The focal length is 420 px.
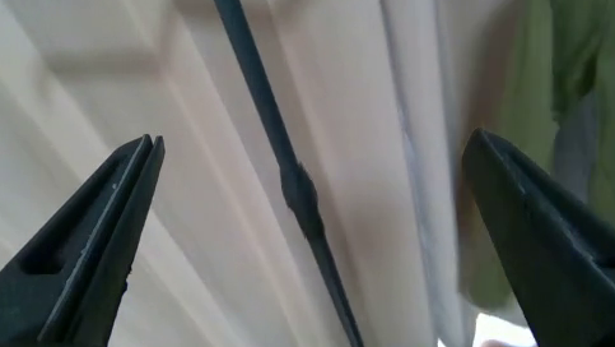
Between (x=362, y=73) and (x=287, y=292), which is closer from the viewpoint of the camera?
(x=362, y=73)

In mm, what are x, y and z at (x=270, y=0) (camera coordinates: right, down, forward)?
(-48, -216, 515)

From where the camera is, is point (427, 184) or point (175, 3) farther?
point (427, 184)

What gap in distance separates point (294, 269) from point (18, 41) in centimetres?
59.1

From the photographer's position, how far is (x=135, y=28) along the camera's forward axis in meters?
0.507

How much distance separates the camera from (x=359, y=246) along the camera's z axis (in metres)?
0.790

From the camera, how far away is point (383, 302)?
0.894 metres

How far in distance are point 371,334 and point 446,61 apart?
0.665m

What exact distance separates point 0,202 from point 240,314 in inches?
19.90

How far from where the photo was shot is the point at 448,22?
551 mm

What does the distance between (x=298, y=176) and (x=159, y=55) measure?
26.8cm

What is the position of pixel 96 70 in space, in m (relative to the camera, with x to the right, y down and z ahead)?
(-0.280, -0.135, 0.526)

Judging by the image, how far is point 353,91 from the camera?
0.588 m

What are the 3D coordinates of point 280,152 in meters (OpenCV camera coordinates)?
(-0.027, -0.020, 0.396)

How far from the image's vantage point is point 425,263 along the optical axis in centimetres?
82.5

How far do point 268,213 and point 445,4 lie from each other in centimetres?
41.6

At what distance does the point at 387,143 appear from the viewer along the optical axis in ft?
2.105

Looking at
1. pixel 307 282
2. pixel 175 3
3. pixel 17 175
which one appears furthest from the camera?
pixel 307 282

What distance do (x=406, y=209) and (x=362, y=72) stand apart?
27.3 cm

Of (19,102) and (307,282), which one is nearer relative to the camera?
(19,102)

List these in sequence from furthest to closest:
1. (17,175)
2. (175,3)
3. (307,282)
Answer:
(307,282)
(17,175)
(175,3)

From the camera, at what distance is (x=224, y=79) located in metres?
0.547

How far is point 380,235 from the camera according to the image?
767mm
